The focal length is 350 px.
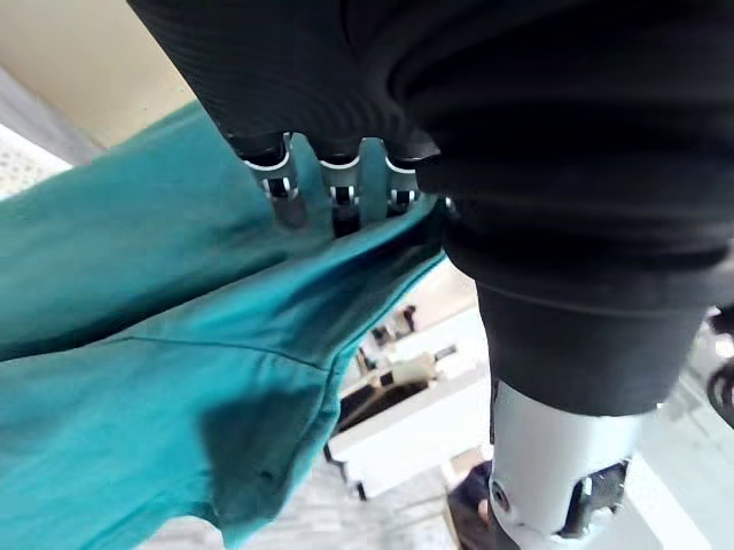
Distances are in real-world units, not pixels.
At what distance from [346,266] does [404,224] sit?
0.089 feet

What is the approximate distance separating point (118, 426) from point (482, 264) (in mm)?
132

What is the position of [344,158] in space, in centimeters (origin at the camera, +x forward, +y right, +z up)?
(11.2, -1.0, 4.2)

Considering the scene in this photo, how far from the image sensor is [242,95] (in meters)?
0.076

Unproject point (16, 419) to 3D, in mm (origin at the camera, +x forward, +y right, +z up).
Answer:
(117, -123, -45)

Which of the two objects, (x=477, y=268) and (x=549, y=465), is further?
(x=549, y=465)

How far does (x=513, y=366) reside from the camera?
0.078 metres

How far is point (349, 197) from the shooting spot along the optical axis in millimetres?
133

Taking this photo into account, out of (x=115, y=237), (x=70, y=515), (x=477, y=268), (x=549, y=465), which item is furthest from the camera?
(x=115, y=237)

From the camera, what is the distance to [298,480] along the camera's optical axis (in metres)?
0.120

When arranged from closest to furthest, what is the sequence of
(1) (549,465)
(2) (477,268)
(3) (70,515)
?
(2) (477,268)
(1) (549,465)
(3) (70,515)

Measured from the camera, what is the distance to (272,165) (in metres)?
0.108

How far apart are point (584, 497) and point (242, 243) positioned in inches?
6.06

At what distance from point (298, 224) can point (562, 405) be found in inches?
4.57

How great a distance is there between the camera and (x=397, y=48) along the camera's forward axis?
54 millimetres

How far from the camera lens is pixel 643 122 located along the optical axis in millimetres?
42

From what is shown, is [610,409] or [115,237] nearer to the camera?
[610,409]

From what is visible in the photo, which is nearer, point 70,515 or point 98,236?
point 70,515

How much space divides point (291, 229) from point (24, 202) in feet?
0.432

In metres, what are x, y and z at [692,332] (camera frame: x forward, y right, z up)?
(0.067, 0.061, -0.009)

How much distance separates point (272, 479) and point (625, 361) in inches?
4.56

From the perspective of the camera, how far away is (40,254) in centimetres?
15.9

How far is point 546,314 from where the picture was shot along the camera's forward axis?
0.062 meters
